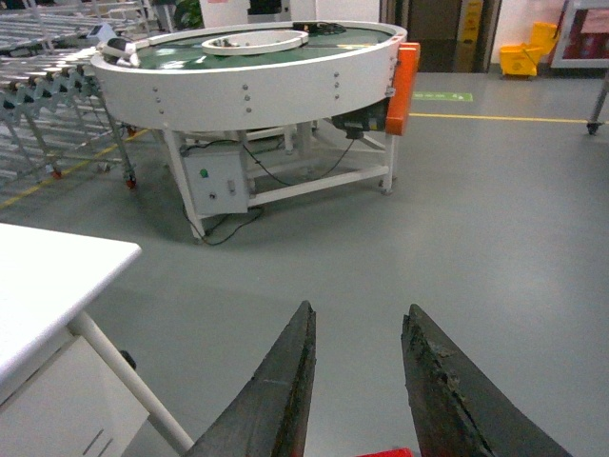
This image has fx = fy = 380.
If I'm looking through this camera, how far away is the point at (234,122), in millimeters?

1535 millimeters

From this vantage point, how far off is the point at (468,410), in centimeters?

6.4 centimeters

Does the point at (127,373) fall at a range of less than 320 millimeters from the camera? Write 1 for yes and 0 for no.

0

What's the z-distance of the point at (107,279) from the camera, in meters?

0.586 meters

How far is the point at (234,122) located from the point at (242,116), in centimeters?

3.9 centimeters

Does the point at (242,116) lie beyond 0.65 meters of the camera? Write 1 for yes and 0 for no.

1

